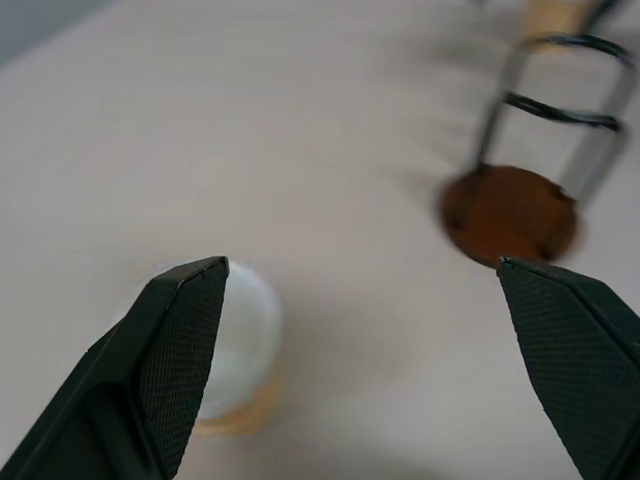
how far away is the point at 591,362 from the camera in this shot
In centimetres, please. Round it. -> 7 cm
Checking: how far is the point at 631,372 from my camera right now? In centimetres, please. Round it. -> 6 cm
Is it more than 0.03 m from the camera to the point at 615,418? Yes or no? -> yes
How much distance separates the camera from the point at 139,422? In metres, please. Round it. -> 0.06 m
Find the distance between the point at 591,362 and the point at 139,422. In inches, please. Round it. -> 3 in
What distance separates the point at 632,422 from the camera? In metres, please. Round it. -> 0.06 m
